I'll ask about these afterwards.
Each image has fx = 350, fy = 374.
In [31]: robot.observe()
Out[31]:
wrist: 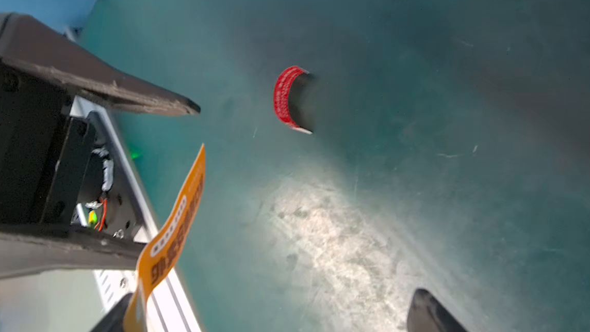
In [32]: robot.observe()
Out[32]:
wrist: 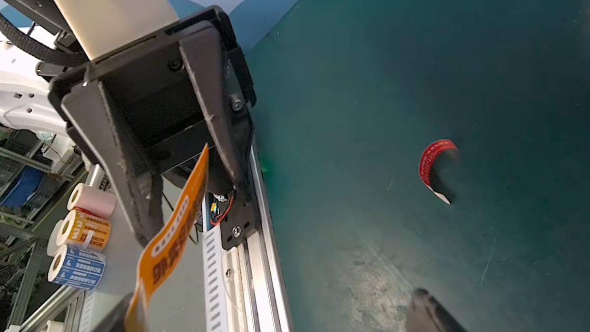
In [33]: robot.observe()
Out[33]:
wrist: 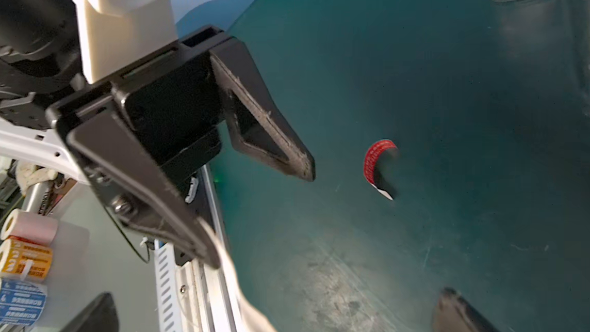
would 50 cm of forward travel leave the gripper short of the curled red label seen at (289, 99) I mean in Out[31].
No
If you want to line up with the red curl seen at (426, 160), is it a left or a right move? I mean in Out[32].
Right
